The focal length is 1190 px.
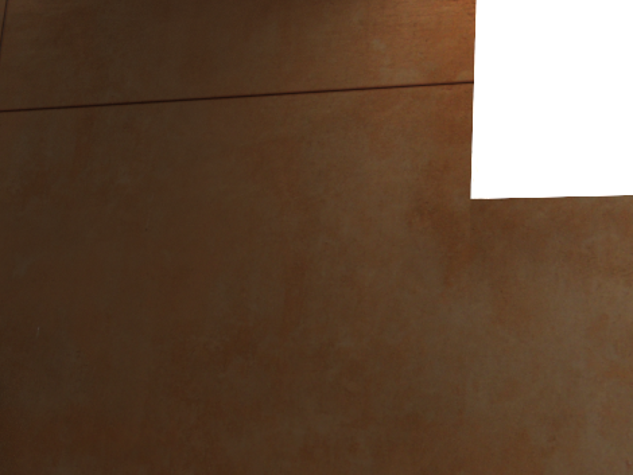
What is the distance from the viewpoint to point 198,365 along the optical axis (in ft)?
8.49

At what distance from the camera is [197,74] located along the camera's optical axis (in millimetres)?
2769

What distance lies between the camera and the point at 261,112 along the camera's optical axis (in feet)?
8.83

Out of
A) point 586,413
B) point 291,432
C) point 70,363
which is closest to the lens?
point 586,413

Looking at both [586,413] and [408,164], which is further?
[408,164]

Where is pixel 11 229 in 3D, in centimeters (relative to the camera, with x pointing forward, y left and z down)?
(282, 73, -2)

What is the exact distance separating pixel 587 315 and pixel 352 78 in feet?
2.37

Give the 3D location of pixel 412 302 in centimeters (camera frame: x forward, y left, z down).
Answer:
(248, -19, 13)

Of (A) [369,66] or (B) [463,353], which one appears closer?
(B) [463,353]

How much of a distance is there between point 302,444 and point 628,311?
0.69 metres

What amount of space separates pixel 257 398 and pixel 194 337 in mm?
203

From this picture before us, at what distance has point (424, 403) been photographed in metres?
2.42

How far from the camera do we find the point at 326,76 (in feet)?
8.74

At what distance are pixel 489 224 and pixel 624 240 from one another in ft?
0.86

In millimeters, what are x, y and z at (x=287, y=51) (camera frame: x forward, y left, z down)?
(2710, 66, -423)

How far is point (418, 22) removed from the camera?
8.62 ft

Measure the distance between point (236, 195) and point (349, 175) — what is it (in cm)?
26

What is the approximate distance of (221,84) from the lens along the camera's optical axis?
9.00ft

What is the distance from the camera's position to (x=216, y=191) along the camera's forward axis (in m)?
2.68

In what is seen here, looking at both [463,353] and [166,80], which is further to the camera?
[166,80]

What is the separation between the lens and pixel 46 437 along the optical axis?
2659 mm

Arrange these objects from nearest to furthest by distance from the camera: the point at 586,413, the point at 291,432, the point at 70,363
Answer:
the point at 586,413 → the point at 291,432 → the point at 70,363

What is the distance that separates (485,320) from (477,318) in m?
0.02
